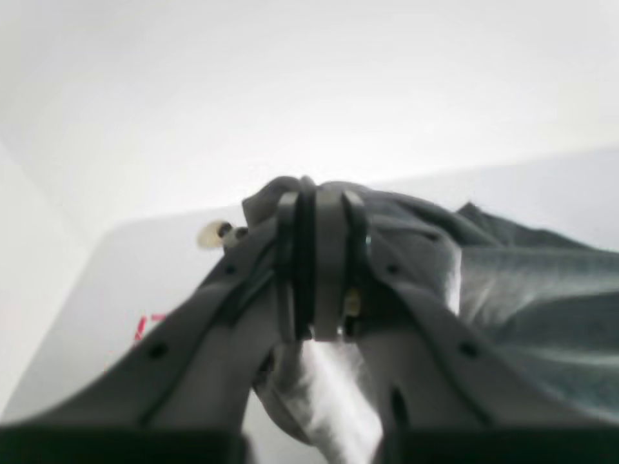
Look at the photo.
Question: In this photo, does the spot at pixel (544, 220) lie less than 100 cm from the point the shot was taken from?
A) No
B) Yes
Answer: B) Yes

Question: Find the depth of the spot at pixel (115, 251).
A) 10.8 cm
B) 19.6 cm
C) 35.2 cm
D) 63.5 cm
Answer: D) 63.5 cm

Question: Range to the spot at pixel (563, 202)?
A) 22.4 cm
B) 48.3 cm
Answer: B) 48.3 cm

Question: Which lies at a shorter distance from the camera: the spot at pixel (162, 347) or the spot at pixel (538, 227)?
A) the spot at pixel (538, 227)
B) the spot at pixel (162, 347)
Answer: B) the spot at pixel (162, 347)

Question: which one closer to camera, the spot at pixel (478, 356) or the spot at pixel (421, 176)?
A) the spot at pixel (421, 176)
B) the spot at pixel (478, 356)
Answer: B) the spot at pixel (478, 356)

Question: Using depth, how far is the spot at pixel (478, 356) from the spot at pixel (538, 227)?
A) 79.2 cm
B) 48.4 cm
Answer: B) 48.4 cm

